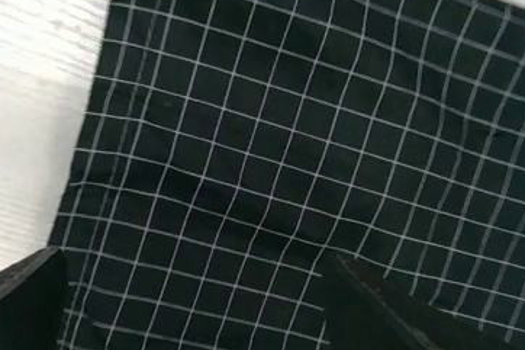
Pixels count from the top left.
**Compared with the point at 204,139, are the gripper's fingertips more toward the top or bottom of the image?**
The gripper's fingertips are nearer the bottom of the image than the point at 204,139.

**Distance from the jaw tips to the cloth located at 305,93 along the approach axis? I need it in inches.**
About 4.9 inches.

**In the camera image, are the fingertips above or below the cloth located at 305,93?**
The fingertips appear below the cloth located at 305,93 in the camera image.

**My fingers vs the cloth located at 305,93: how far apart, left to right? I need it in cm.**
Close to 4.7 centimetres right.

